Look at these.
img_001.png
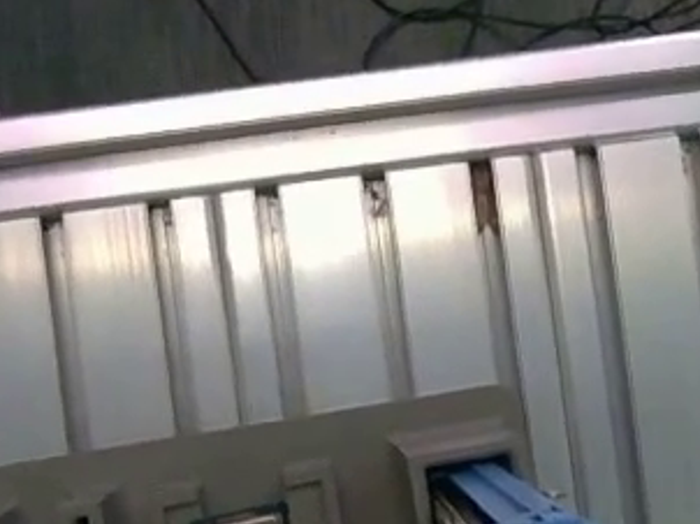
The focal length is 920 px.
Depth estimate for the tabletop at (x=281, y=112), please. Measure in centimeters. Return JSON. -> {"estimate_cm": 34.3}
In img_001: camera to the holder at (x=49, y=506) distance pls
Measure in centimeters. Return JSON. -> {"estimate_cm": 31.9}
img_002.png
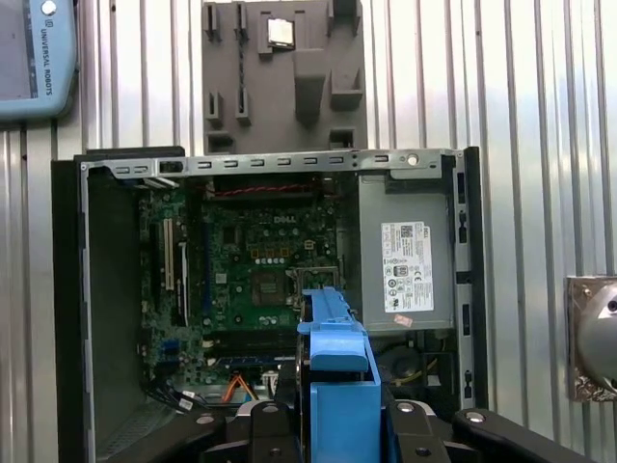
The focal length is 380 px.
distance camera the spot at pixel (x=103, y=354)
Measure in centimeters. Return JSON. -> {"estimate_cm": 34.5}
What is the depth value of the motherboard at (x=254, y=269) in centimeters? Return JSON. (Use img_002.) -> {"estimate_cm": 47.1}
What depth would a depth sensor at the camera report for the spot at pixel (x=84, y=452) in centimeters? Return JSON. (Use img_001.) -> {"estimate_cm": 32.3}
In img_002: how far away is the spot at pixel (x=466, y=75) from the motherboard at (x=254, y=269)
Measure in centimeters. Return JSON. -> {"estimate_cm": 37.3}
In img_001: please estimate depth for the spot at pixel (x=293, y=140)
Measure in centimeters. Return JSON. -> {"estimate_cm": 34.8}
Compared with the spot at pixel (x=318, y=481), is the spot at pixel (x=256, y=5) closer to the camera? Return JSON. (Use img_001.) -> {"estimate": false}
